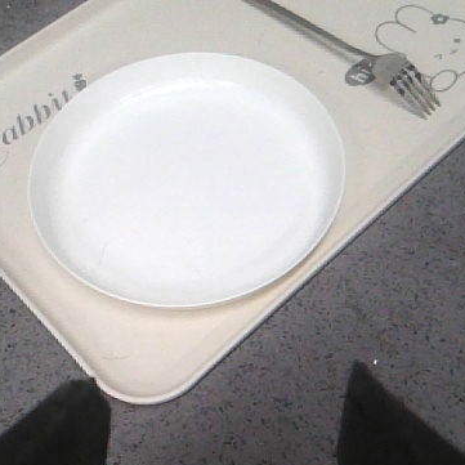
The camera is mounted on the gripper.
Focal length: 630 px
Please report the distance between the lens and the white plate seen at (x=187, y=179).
15.1 inches or so.
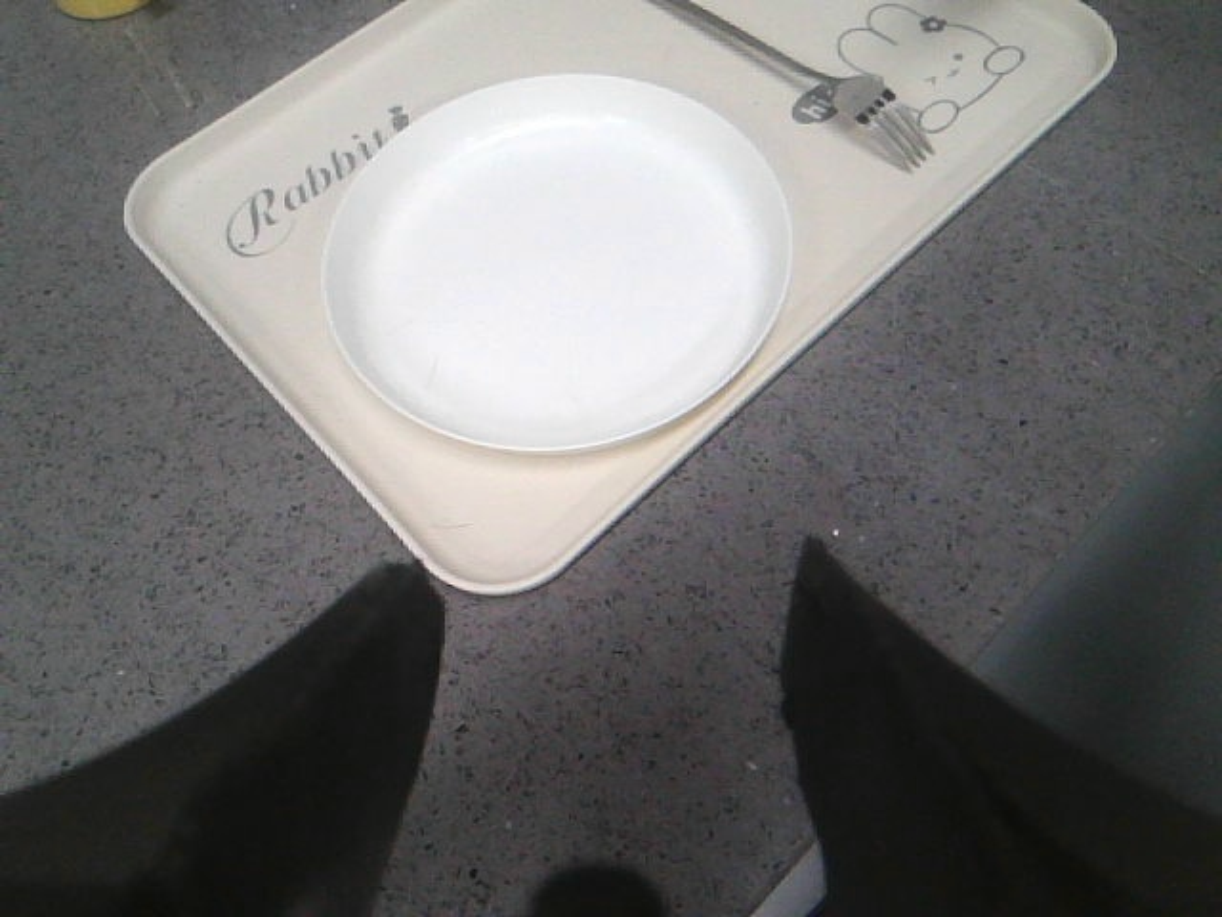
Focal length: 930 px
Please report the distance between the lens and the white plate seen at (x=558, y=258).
15.1 inches or so.
